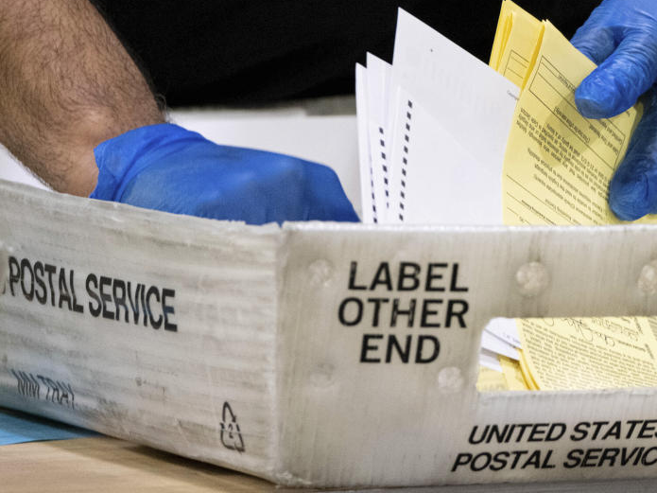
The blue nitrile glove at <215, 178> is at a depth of 31 in.
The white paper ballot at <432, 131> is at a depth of 31 in.
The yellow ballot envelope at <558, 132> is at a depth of 32 in.
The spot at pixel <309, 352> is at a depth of 26 in.
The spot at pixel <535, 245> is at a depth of 26 in.
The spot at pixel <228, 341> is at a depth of 26 in.
